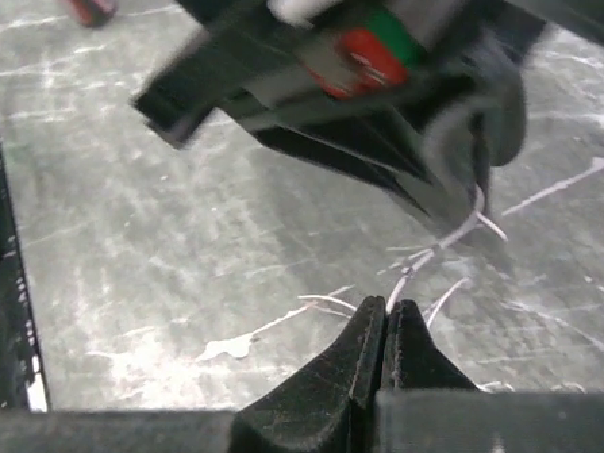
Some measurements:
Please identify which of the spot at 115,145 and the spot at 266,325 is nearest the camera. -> the spot at 266,325
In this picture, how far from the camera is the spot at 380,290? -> 0.401 m
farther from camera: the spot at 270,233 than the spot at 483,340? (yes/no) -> yes
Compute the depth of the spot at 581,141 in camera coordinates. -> 0.407 m
